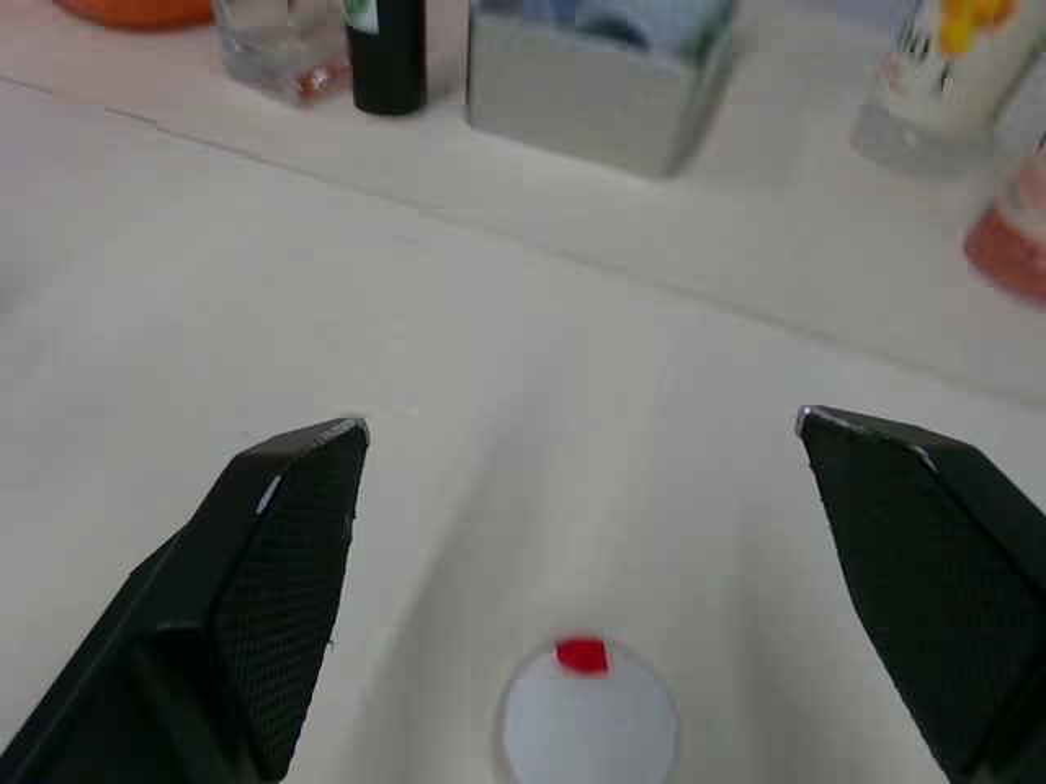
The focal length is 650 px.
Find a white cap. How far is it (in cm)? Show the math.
Location: (587, 719)
Endpoints: (499, 709), (675, 709)
Apparent size = 675 - 499 = 176 px
Real size: about 3.8 cm
Depth = focal length * real size / apparent size = 650 * 3.8 / 176 = 14.0 cm
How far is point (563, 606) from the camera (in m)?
0.160
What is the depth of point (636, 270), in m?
0.261
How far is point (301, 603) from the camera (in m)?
0.074
